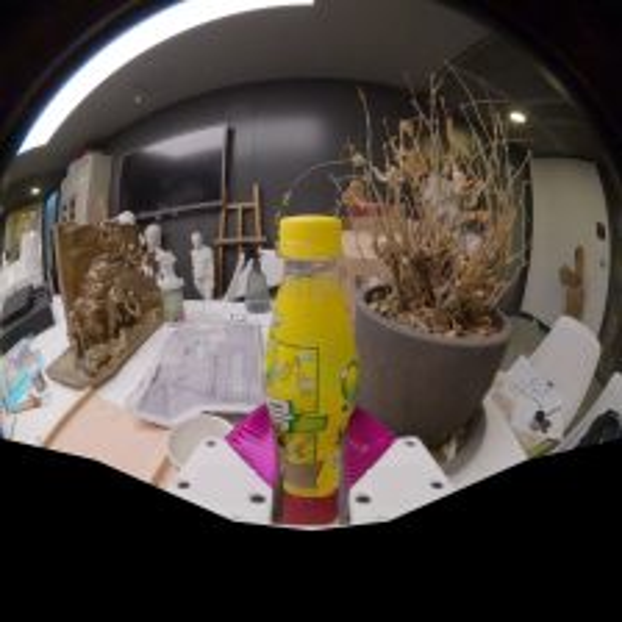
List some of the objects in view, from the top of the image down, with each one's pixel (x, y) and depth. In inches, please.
- black television: [184, 170]; 76.0 in
- white figurine: [126, 217]; 75.0 in
- wooden easel: [240, 240]; 85.4 in
- white figurine: [201, 254]; 80.5 in
- white figurine: [167, 279]; 24.6 in
- grey glass bottle: [256, 301]; 30.5 in
- white bowl: [187, 437]; 9.2 in

